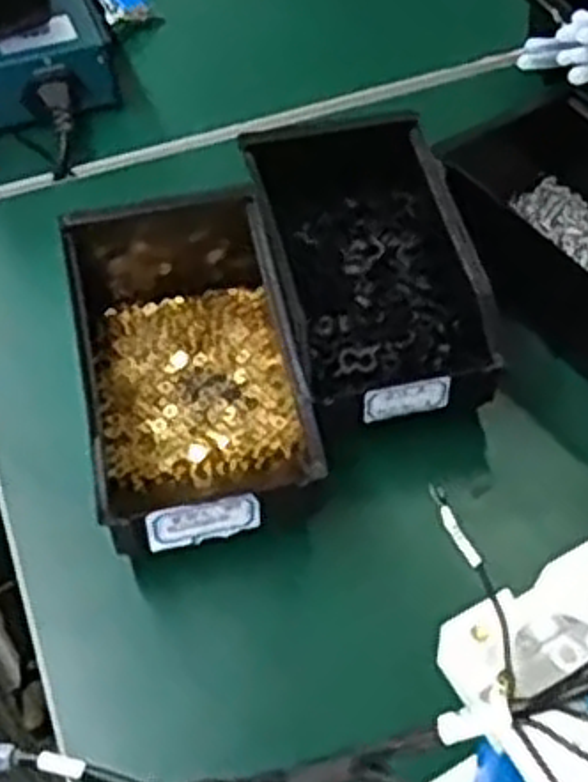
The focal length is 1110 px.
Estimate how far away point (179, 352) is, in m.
0.525
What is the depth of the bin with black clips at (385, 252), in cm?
59.4
